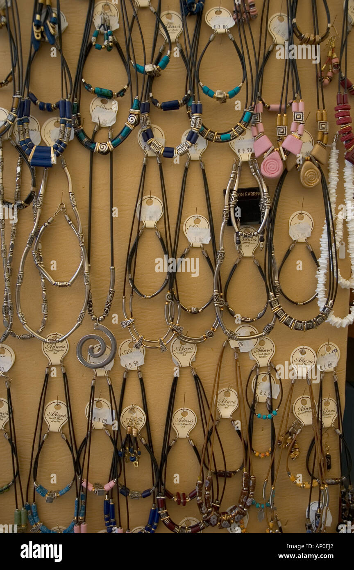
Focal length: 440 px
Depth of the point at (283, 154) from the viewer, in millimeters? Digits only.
517
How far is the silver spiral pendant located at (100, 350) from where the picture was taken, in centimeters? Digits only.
52.9
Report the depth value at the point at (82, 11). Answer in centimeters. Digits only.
51.4
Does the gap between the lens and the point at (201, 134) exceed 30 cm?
yes
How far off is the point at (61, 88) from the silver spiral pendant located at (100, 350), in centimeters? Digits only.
31.1
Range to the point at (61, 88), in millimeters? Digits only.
522
